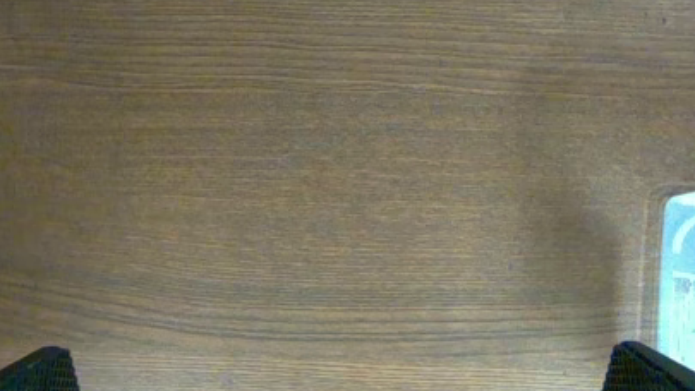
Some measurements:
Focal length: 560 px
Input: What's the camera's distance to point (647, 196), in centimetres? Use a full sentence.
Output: In this image, the depth of point (647, 196) is roughly 36.0 cm.
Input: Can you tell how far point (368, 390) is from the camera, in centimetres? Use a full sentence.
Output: The range from the camera to point (368, 390) is 36.3 cm.
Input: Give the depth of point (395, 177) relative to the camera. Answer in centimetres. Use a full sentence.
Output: The estimated depth of point (395, 177) from the camera is 36.9 cm.
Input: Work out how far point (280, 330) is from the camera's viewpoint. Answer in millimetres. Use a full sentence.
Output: Point (280, 330) lies at roughly 367 mm from the camera.
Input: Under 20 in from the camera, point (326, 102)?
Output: Yes
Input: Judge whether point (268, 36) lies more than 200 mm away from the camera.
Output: Yes
